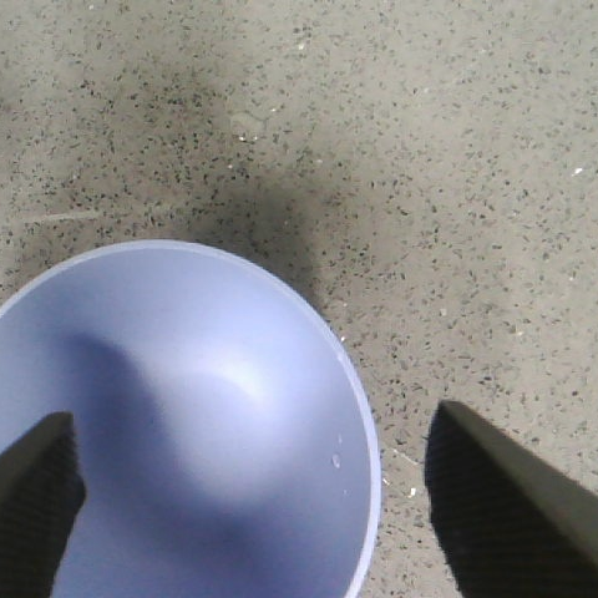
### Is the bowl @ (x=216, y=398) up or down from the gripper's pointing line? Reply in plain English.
In the gripper's frame, pointing straight at the bowl @ (x=216, y=398) requires the gripper to move down.

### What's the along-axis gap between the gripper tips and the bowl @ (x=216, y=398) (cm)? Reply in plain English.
Depth-wise, along the approach, the bowl @ (x=216, y=398) lies in front of the fingers by 12.6 cm.

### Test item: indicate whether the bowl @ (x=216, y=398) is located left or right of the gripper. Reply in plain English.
From the hand's current position, the bowl @ (x=216, y=398) is to the left.

